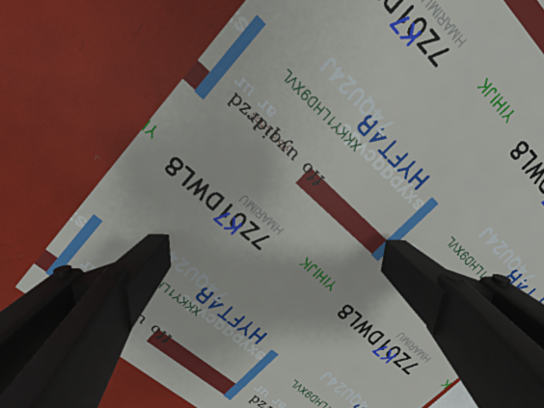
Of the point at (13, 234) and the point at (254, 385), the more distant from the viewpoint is the point at (254, 385).
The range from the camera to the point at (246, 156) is 5 in.
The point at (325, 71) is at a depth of 4 in.
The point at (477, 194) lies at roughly 5 in from the camera.
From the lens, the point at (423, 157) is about 5 in away.
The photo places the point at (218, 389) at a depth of 6 in.
